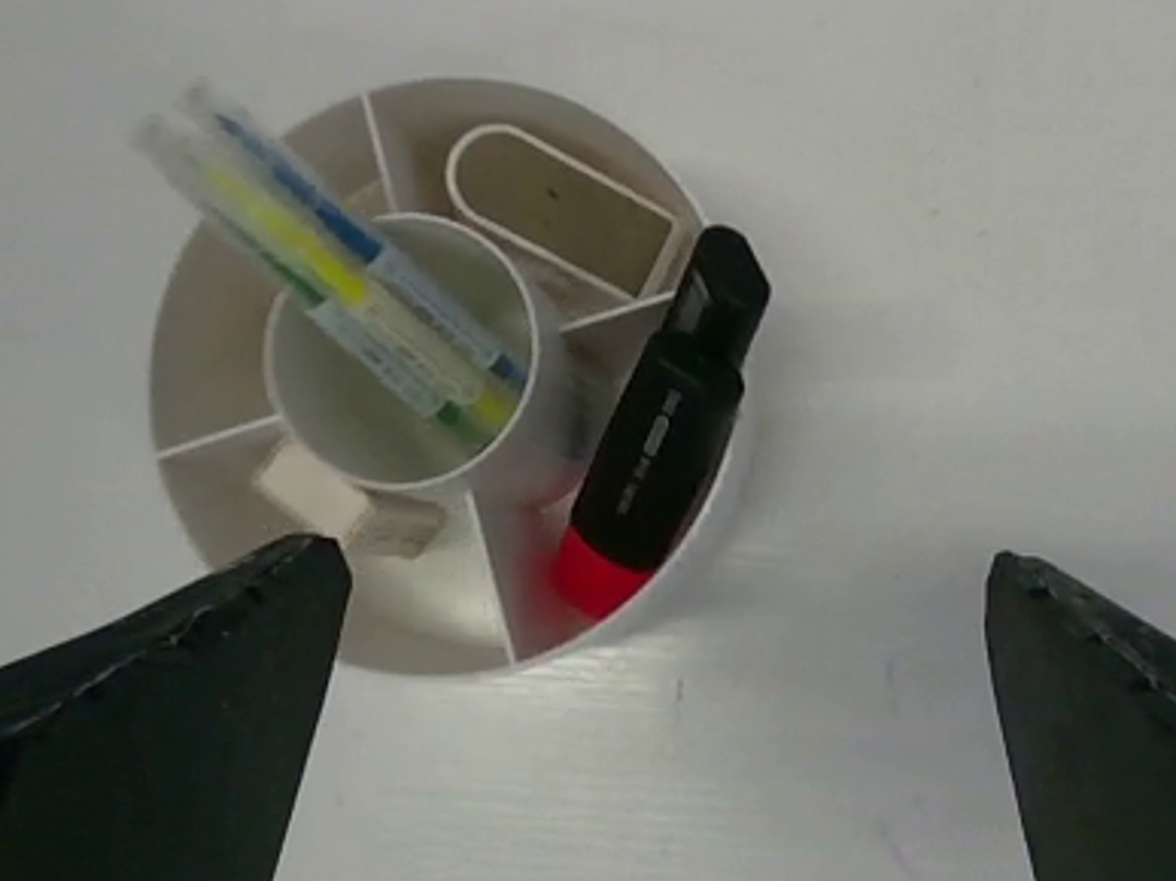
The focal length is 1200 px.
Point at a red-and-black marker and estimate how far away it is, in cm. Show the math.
Pixel: (660, 429)
Endpoints: (619, 404), (721, 450)
Apparent span = √((721 − 619)² + (450 − 404)²) = 112 px
Actual span ≈ 2.6 cm
Depth = focal length × actual span / apparent span = 1200 × 2.6 / 112 = 27.9 cm
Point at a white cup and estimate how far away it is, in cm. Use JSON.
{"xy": [205, 384], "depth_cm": 29.9}
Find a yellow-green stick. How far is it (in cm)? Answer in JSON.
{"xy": [341, 277], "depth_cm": 25.9}
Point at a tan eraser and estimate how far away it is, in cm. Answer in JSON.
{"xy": [560, 202], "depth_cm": 31.2}
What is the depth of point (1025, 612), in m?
0.130
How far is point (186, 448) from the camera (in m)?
0.289
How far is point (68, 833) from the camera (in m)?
0.088
